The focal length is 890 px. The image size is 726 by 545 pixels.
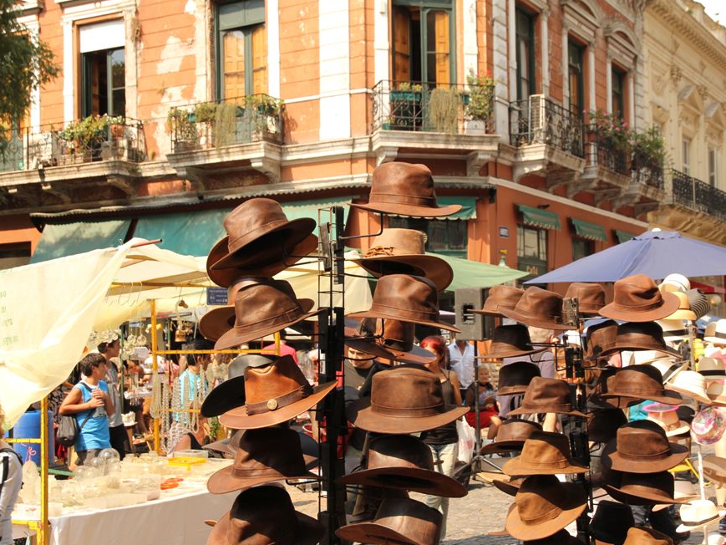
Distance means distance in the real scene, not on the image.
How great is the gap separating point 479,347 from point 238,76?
6987mm

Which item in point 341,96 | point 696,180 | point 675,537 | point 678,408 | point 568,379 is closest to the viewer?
point 568,379

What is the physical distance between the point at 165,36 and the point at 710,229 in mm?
17575

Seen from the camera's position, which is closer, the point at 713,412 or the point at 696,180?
the point at 713,412

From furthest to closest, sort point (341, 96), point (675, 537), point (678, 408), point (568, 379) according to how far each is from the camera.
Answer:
point (341, 96), point (678, 408), point (675, 537), point (568, 379)

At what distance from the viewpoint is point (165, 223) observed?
56.8 ft

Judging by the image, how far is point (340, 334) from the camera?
3644 mm

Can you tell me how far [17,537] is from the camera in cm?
535

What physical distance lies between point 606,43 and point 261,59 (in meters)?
9.13

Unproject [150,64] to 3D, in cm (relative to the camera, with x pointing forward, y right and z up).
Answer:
(1763, -419, 410)

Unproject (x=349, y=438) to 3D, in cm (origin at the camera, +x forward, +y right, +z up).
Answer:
(481, -7, -90)

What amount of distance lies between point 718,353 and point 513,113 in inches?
370

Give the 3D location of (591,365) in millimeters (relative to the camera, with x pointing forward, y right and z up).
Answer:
(4701, 1215, -494)

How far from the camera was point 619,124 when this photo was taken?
19.9m

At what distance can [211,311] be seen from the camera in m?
3.79

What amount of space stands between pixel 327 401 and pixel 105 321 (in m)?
7.02

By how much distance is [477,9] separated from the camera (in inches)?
634

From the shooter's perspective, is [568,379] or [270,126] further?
[270,126]

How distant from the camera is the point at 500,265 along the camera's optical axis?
15422mm

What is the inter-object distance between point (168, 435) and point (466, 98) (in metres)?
8.60

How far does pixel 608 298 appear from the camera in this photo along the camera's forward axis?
1968cm

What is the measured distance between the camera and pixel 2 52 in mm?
13639

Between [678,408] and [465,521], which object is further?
[465,521]
